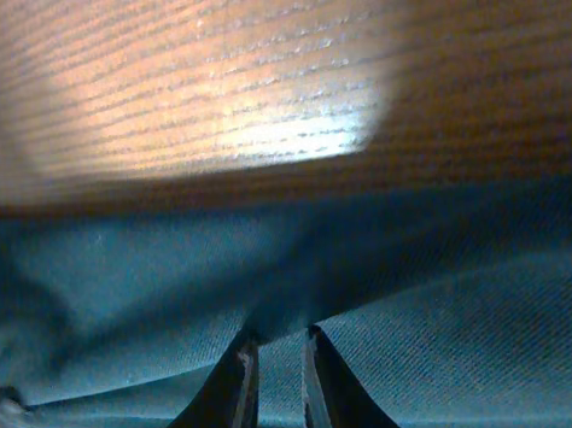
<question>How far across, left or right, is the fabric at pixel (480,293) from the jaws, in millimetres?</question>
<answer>right 48 mm</answer>
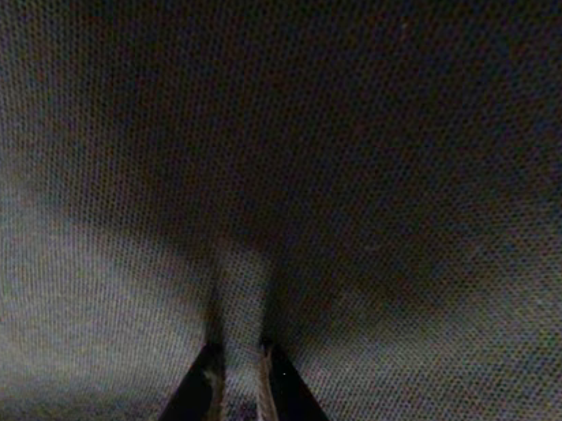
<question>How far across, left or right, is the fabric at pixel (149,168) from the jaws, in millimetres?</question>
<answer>left 15 mm</answer>
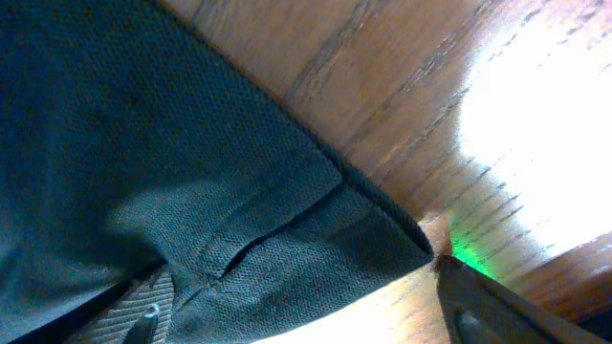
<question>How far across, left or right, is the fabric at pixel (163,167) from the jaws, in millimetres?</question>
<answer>left 30 mm</answer>
